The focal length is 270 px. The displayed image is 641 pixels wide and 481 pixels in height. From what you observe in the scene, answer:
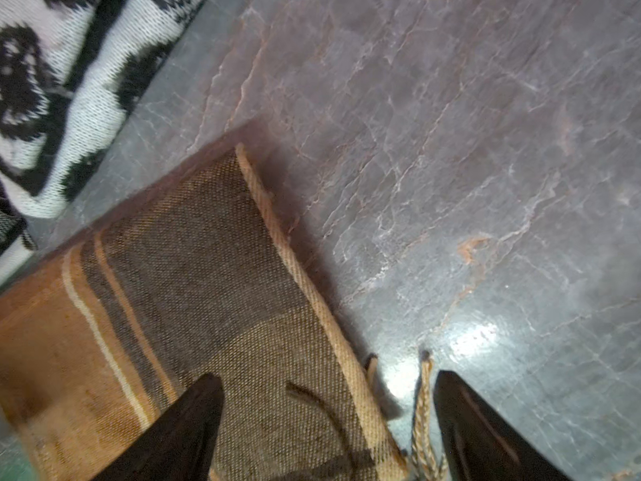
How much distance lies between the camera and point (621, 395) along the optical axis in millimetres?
153

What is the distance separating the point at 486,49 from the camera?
152 mm

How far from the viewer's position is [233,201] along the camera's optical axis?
16.1 centimetres

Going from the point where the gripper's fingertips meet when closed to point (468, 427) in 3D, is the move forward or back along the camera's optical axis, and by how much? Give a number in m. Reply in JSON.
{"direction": "back", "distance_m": 0.020}

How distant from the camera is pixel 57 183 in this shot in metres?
0.196

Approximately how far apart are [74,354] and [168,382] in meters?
0.078

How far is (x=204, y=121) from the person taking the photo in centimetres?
19.3

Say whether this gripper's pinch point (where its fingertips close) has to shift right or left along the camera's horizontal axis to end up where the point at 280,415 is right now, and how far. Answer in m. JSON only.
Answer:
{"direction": "left", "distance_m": 0.027}

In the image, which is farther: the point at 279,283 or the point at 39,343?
the point at 39,343

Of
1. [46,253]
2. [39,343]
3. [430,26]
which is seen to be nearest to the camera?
[430,26]

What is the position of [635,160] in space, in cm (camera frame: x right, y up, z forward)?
(17.1, 4.0, 14.2)

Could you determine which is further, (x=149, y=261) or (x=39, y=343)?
(x=39, y=343)

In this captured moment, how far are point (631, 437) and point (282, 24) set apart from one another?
12.38 inches

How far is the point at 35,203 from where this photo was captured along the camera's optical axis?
197 mm

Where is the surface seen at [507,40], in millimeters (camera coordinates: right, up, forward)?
(107, 106, 150)

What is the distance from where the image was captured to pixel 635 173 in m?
0.142

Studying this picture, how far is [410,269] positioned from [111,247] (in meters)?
0.194

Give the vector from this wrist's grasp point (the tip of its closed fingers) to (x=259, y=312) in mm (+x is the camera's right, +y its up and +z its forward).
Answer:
(-40, 9, 71)

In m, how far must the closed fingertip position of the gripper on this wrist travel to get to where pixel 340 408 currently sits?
0.076

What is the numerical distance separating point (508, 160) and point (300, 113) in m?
0.130

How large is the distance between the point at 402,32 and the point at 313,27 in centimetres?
5.6

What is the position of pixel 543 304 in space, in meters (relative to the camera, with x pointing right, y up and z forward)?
(0.132, -0.035, 0.157)

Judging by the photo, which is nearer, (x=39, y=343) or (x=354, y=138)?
(x=354, y=138)

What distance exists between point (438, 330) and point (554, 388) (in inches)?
2.86

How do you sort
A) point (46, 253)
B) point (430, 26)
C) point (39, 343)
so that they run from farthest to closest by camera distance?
1. point (46, 253)
2. point (39, 343)
3. point (430, 26)

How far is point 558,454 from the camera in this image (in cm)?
16.2

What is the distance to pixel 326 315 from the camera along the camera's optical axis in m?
0.161
